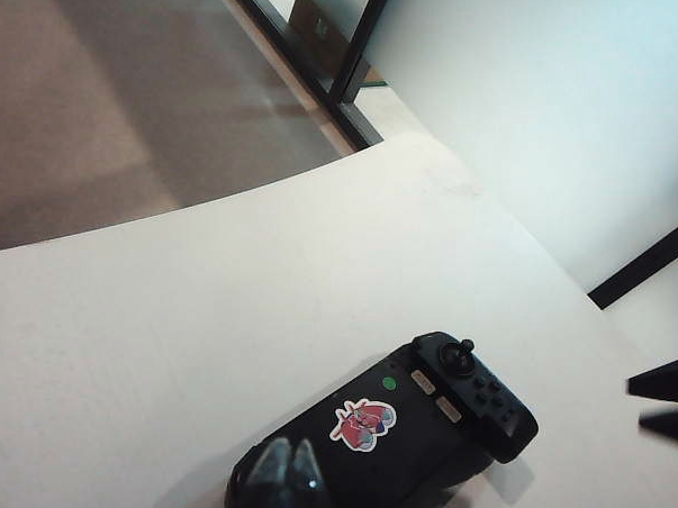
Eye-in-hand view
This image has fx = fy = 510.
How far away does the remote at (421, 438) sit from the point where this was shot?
34.3 centimeters

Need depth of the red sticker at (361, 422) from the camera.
33.5 centimeters

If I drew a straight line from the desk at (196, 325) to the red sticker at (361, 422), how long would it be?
13.7 centimeters

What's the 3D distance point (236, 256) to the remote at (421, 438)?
20.2 centimeters

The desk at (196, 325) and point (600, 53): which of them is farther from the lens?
point (600, 53)

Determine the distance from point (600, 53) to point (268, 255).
100.2 centimeters

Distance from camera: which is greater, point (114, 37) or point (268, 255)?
point (114, 37)

